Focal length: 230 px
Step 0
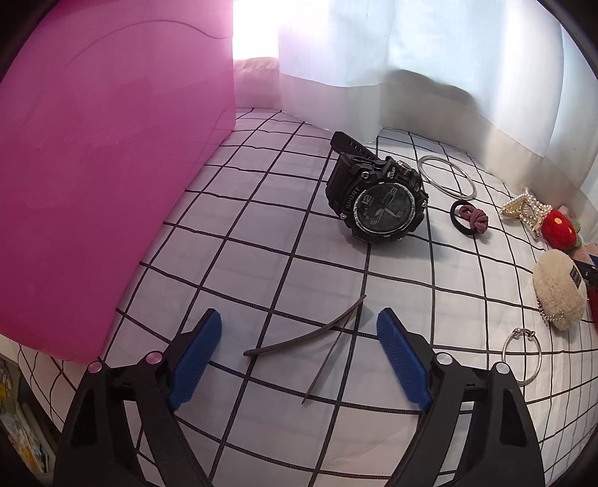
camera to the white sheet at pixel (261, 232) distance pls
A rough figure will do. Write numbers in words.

sixteen centimetres

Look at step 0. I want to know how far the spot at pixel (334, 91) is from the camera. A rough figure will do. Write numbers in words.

nineteen centimetres

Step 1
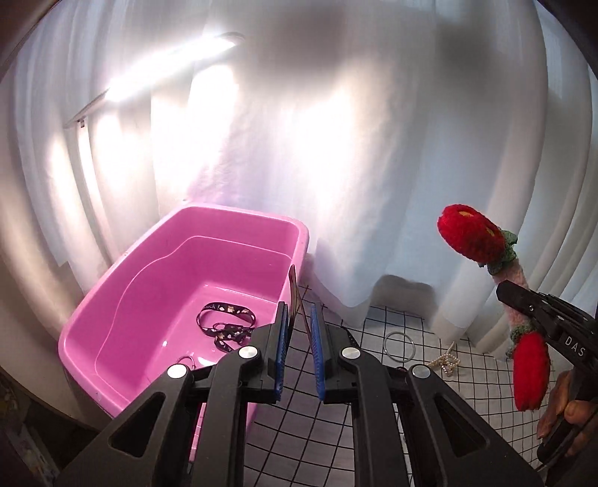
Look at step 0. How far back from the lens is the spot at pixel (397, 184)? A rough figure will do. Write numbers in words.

twelve centimetres

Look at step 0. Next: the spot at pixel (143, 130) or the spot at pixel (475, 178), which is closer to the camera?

the spot at pixel (143, 130)

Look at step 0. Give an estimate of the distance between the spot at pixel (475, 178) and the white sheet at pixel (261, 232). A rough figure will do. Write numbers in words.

twenty-six centimetres

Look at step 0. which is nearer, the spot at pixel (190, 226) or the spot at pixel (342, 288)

the spot at pixel (342, 288)

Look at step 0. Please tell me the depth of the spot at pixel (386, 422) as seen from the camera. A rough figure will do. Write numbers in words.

nine centimetres

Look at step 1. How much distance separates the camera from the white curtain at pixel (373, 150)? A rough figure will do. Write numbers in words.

twenty-five centimetres

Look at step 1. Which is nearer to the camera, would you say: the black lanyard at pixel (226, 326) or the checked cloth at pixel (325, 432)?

the checked cloth

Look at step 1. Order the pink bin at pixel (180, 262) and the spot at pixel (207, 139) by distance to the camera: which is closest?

the spot at pixel (207, 139)

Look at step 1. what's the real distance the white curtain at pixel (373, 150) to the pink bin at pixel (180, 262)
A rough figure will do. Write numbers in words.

thirty-eight centimetres

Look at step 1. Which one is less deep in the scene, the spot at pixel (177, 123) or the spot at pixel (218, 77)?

the spot at pixel (218, 77)

